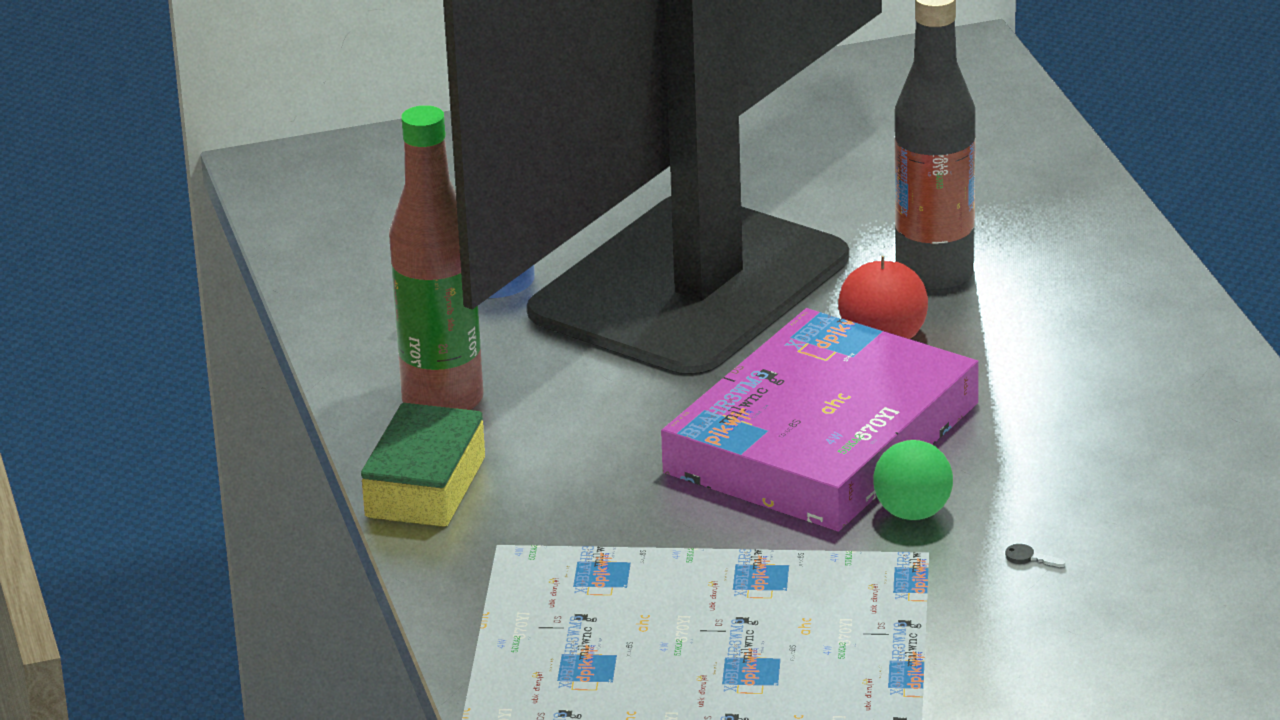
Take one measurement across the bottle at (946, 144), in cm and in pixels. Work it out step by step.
Real span: about 5.8 cm
Opposite edges: (895, 144), (974, 144)
Span in the image = 974 - 895 = 79 px
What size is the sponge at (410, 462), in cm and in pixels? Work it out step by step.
Real span: about 7.9 cm
Opposite edges: (369, 457), (476, 470)
Span in the image = sqrt((476 - 369)^2 + (470 - 457)^2) = 108 px
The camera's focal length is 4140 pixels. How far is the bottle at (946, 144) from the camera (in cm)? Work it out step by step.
Distance = focal length * real span / span in the image = 4140 * 5.8 / 79 = 303.9 cm
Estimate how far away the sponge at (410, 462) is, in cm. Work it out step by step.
Distance = focal length * real span / span in the image = 4140 * 7.9 / 108 = 302.8 cm
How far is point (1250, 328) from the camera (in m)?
3.055
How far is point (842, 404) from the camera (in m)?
2.916
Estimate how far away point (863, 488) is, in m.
2.860
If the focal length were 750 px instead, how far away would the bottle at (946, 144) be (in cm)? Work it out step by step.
Distance = focal length * real span / span in the image = 750 * 5.8 / 79 = 55.1 cm
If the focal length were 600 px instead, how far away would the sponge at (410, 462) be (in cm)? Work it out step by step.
Distance = focal length * real span / span in the image = 600 * 7.9 / 108 = 43.9 cm
